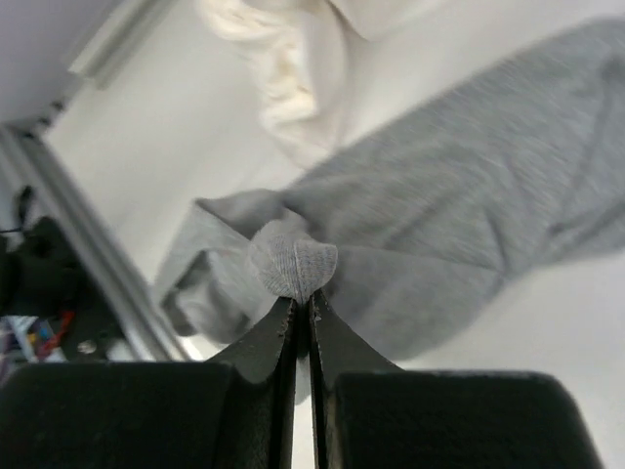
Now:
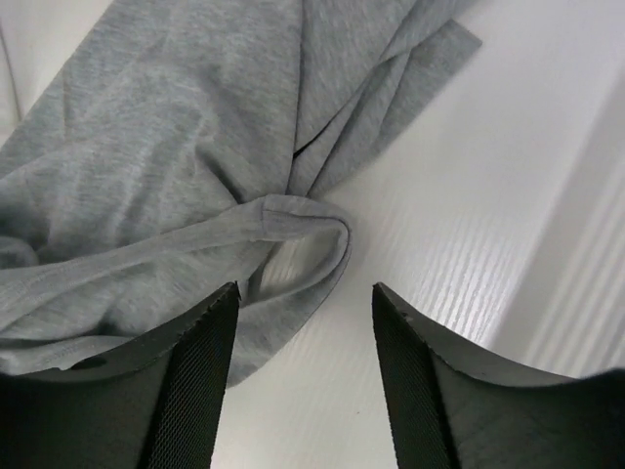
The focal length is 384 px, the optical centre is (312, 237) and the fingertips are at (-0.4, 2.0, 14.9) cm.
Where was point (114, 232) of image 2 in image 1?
[385, 238]
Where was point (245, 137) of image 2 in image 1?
[521, 205]
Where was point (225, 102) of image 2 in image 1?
[511, 178]
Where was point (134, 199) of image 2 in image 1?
[412, 221]
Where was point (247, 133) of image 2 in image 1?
[523, 203]
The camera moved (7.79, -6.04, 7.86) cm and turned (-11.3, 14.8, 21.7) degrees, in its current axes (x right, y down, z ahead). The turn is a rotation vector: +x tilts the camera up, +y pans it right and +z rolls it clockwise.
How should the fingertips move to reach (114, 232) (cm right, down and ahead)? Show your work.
In image 1: (385, 238)
Lens distortion: small
Without the rotation = (385, 238) rotated by (11.3, -14.8, -21.7) degrees = (268, 154)
Parallax in x = 268 − 114 = 154 px
Pixels from centre = 268 − 312 = -44 px
Depth = (focal length × move right − pixels from centre × move ahead) / parallax = (384 × 7.79 − (-44) × 7.86) / 154 = (2991.36 − (-345.84)) / 154 = 3337.2 / 154 = 21.7 cm
Right of the camera = (x − centre x) × depth / focal length = (114 − 312) × 21.7 / 384 = -11.2 cm
Down from the camera = (y − centre y) × depth / focal length = (232 − 237) × 21.7 / 384 = -0.3 cm
Offset = (right, down, depth) − fingertips = (-11.2, -0.3, 21.7) − (-0.4, 2.0, 14.9) = (-10.8, -2.3, 6.8) cm
Would closing now pinch that exact spot? no
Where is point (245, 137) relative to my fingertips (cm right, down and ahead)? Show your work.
In image 1: (521, 205)
Lens distortion: small
Without the rotation = (521, 205) rotated by (11.3, -14.8, -21.7) degrees = (377, 79)
Parallax in x = 377 − 245 = 132 px
Pixels from centre = 377 − 312 = 65 px
Depth = (focal length × move right − pixels from centre × move ahead) / parallax = (384 × 7.79 − 65 × 7.86) / 132 = (2991.36 − 510.9) / 132 = 2480.46 / 132 = 18.8 cm
Right of the camera = (x − centre x) × depth / focal length = (245 − 312) × 18.8 / 384 = -3.3 cm
Down from the camera = (y − centre y) × depth / focal length = (137 − 237) × 18.8 / 384 = -4.9 cm
Offset = (right, down, depth) − fingertips = (-3.3, -4.9, 18.8) − (-0.4, 2.0, 14.9) = (-2.9, -6.9, 3.9) cm
Would closing now pinch that exact spot? no
